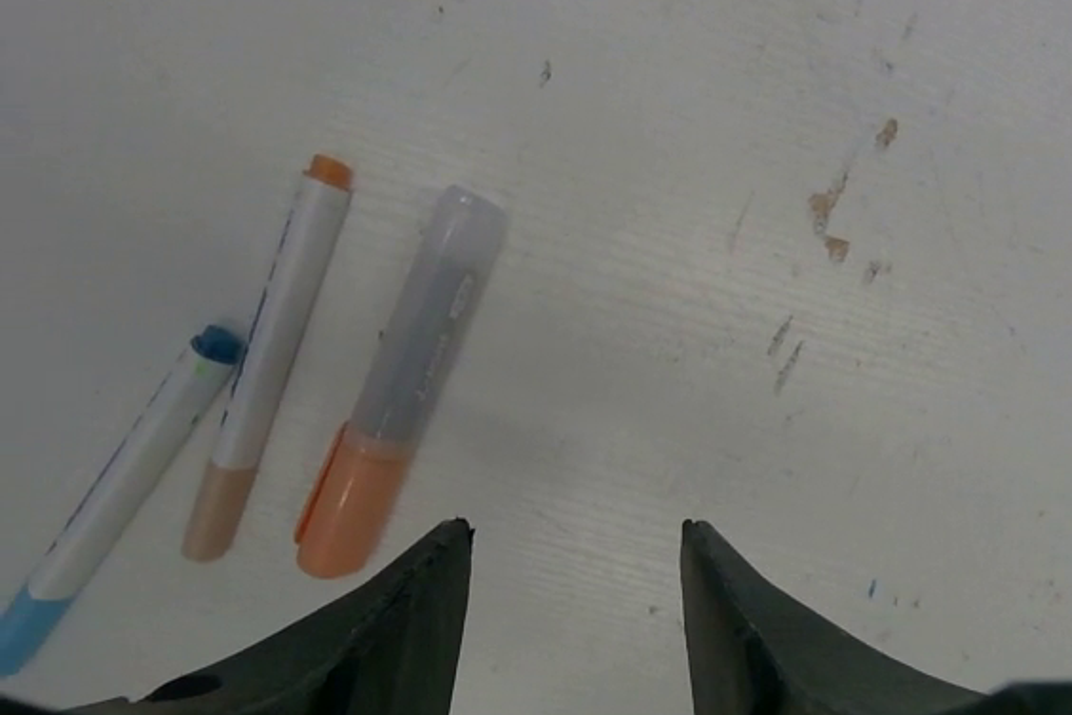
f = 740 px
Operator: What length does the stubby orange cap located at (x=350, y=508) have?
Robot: 43 mm
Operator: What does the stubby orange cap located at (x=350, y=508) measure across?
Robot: 23 mm
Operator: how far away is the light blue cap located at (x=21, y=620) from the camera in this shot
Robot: 212 mm
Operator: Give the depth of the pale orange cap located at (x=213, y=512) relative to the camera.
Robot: 216 mm
